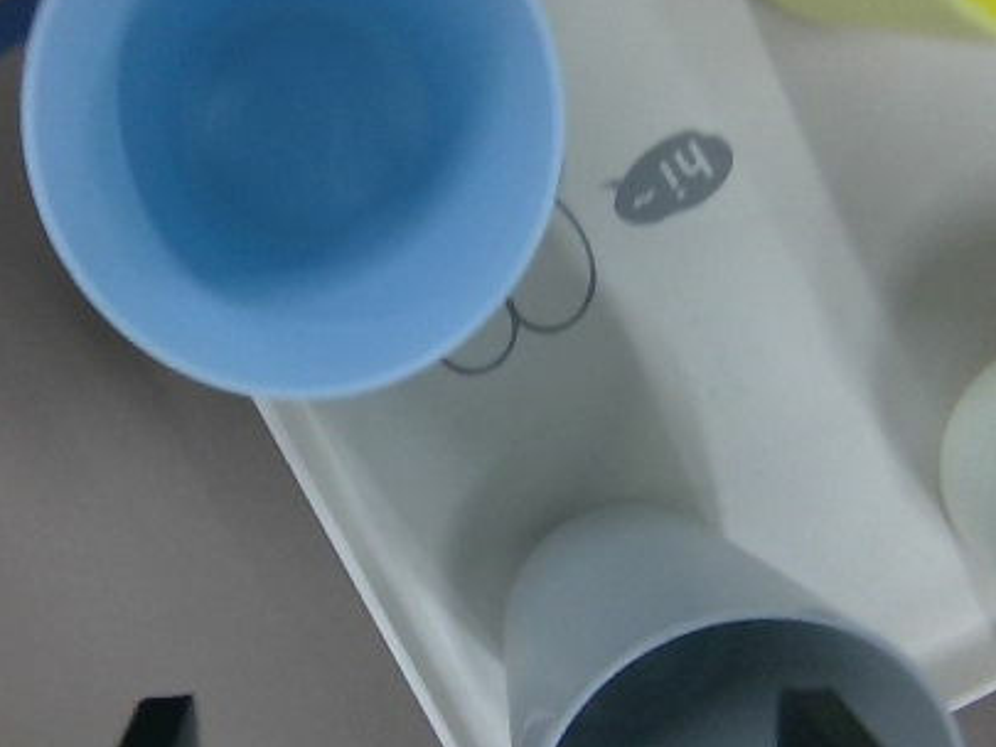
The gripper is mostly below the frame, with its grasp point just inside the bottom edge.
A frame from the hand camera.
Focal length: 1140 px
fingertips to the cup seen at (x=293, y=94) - 5 inches
